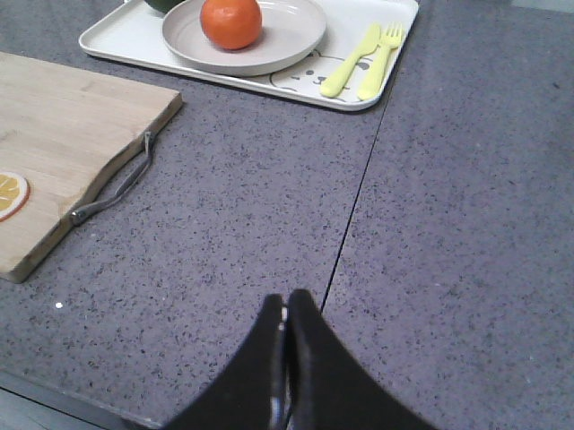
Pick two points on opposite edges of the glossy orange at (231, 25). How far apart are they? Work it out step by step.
Real span ~ 6.8 cm
Endpoints: (202, 25), (261, 25)
Apparent span = 261 - 202 = 59 px
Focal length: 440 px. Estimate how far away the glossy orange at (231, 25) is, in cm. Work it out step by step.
Depth = focal length * real span / apparent span = 440 * 6.8 / 59 = 50.7 cm
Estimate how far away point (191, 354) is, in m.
0.289
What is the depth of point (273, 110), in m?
0.464
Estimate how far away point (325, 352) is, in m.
0.082
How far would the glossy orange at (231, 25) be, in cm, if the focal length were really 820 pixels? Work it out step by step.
Depth = focal length * real span / apparent span = 820 * 6.8 / 59 = 94.5 cm
